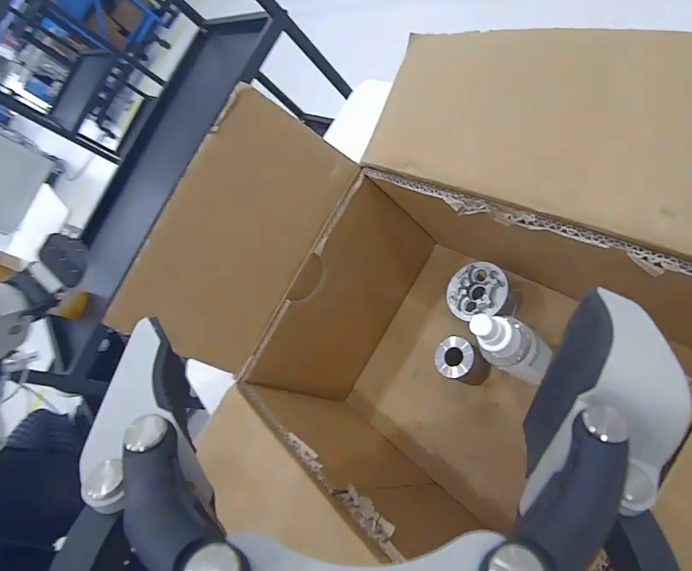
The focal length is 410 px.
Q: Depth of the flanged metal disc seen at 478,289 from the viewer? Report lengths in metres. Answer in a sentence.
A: The distance from the camera to the flanged metal disc seen at 478,289 is 0.375 metres.
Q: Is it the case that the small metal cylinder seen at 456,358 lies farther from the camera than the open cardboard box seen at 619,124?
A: Yes
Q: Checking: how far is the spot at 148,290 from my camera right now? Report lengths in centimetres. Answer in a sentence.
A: Relative to the camera, the spot at 148,290 sits at a depth of 33.6 centimetres.
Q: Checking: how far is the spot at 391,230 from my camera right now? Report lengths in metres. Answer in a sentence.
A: Along the camera's viewing axis, the spot at 391,230 is 0.428 metres out.
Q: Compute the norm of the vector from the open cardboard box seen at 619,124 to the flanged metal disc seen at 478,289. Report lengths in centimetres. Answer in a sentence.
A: The open cardboard box seen at 619,124 and the flanged metal disc seen at 478,289 sit about 19.0 centimetres from each other.
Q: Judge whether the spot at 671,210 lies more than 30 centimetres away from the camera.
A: No
